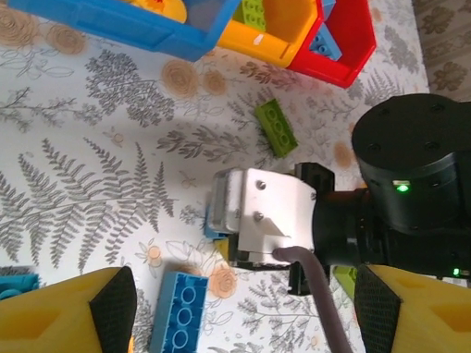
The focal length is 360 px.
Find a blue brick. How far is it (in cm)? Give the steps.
Position in the image: (180, 305)
Edge pixels: (155, 314), (201, 322)
Size in the image = √((201 − 155)² + (322 − 314)²) = 47 px
True size ≈ 3.7 cm
Depth = focal length × true size ÷ size in the image = 360 × 3.7 ÷ 47 = 28.3 cm
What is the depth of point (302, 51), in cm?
41.1
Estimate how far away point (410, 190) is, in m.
0.18
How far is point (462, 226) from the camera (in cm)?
19.7
